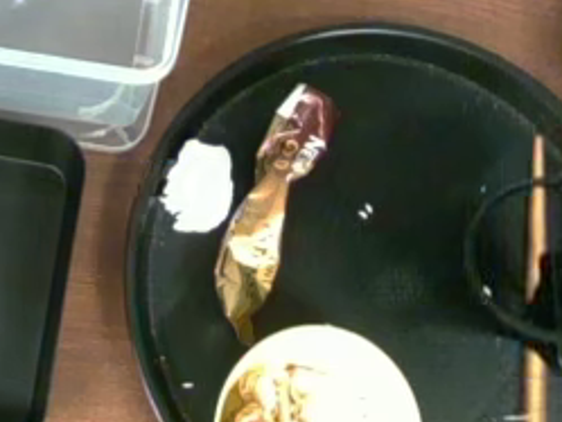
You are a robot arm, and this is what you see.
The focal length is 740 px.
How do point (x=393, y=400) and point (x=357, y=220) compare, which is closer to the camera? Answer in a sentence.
Depth-wise, of point (x=393, y=400) and point (x=357, y=220), the nearer is point (x=393, y=400).
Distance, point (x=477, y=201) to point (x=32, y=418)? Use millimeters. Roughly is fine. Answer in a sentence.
The segment joining point (x=477, y=201) and point (x=32, y=418) has a length of 331 mm.
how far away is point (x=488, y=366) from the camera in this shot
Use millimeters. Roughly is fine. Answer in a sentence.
Measured from the camera, point (x=488, y=366) is 502 mm away.
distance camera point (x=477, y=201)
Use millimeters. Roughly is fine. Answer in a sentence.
The z-distance from the camera to point (x=477, y=201) is 534 mm.
